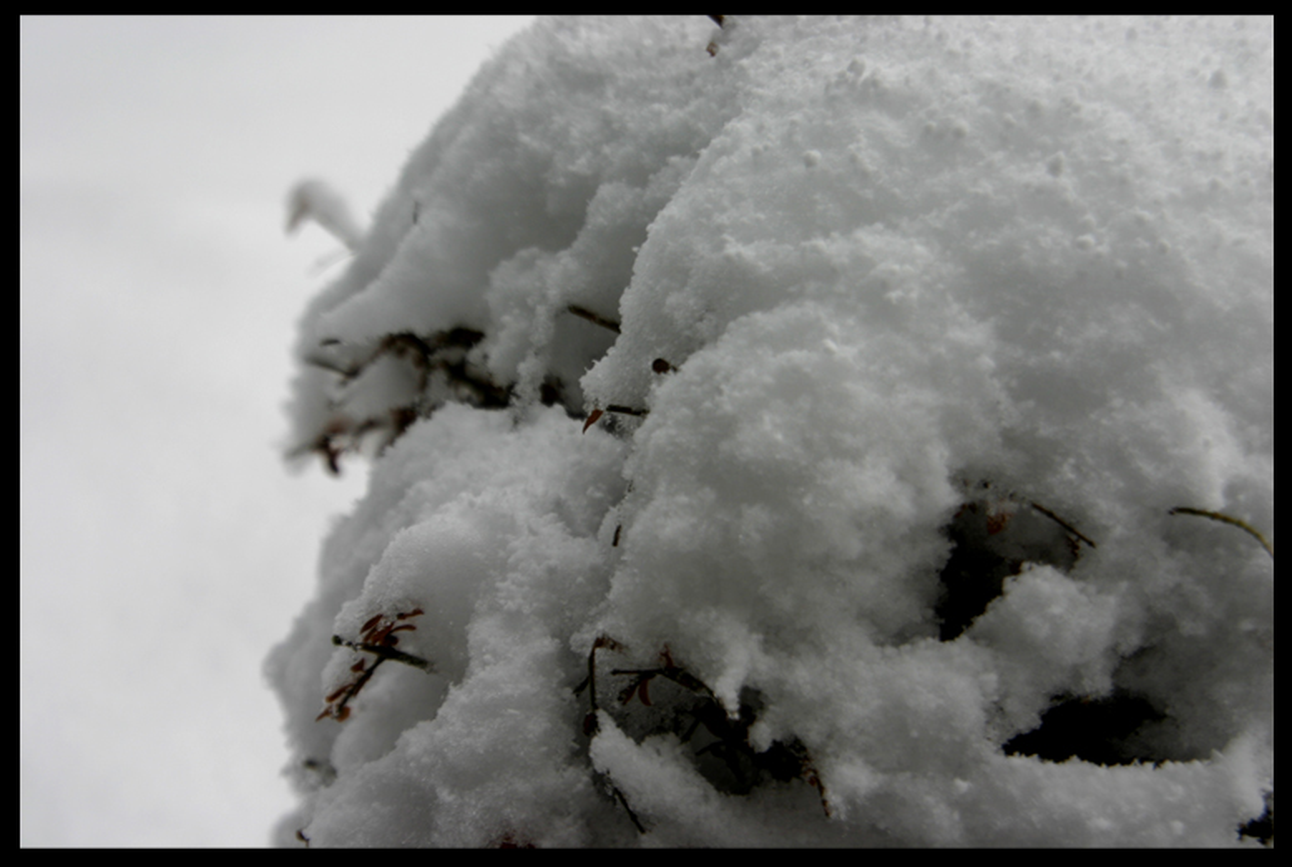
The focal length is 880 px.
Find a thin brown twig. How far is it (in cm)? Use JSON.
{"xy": [1229, 522], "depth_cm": 34.1}
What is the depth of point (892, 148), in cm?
39.7
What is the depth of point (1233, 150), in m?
0.39
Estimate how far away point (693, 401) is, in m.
0.36
